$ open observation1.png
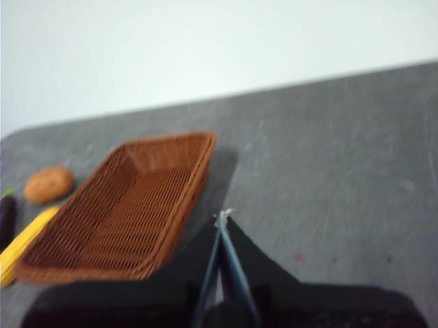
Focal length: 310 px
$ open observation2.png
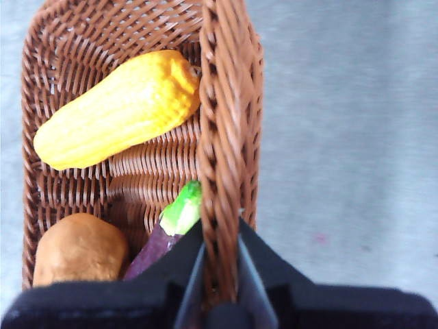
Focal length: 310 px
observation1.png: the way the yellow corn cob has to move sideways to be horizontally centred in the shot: right.
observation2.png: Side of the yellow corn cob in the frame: left.
